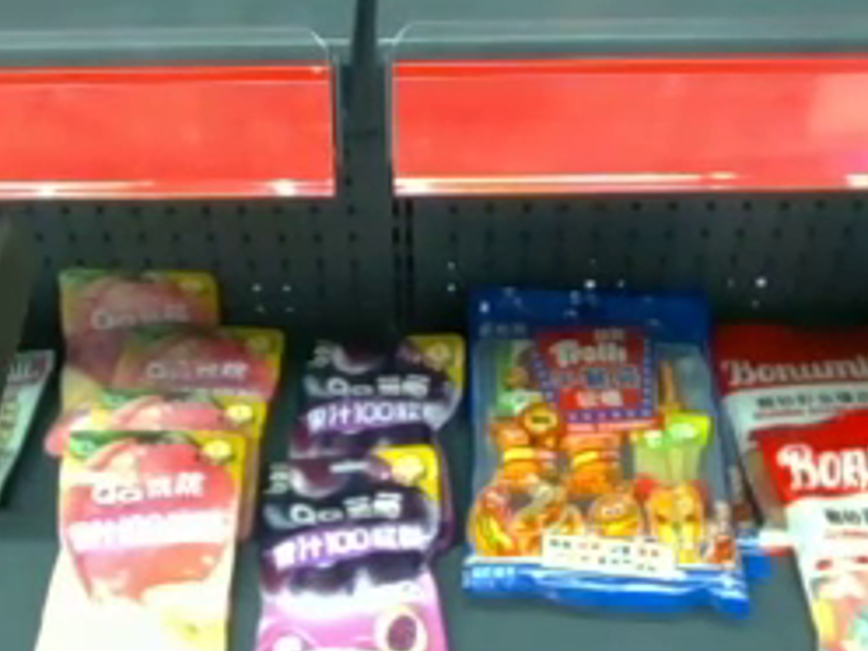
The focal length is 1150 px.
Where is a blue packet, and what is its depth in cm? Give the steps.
Position in the image: (607, 530)
Edge pixels: (478, 445), (723, 455)
Size in pixels = √((723 - 478)² + (455 - 445)²) = 245 px
True size ≈ 14.7 cm
Distance from the camera = focal length · true size / size in pixels = 1150 · 14.7 / 245 = 69.0 cm
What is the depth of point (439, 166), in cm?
35.0
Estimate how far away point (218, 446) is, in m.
0.70
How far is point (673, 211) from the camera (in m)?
0.76
